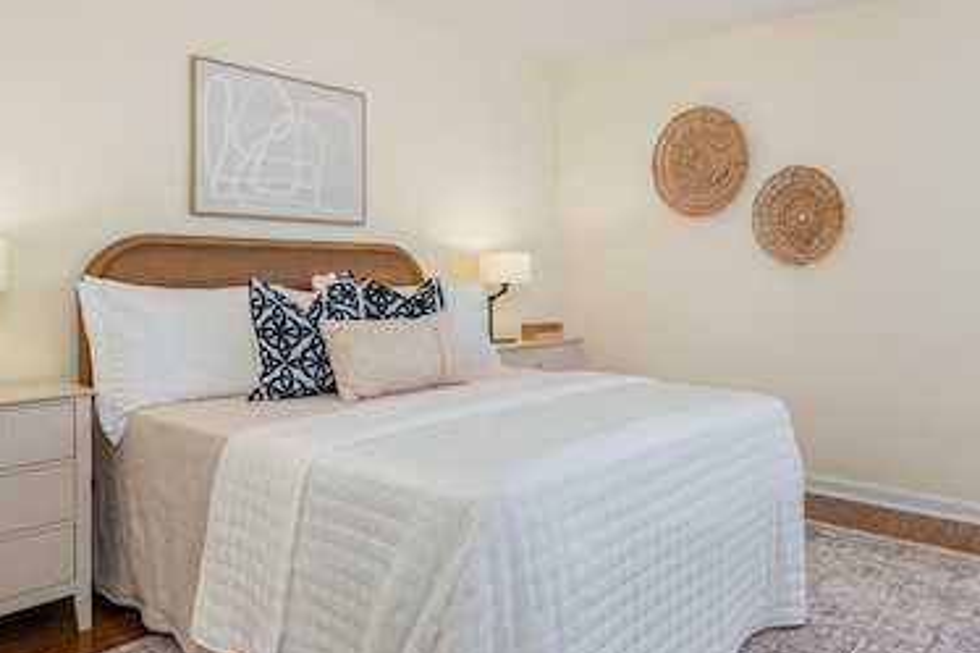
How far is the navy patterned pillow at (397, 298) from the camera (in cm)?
309.6
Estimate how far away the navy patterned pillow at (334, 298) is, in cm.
300.8
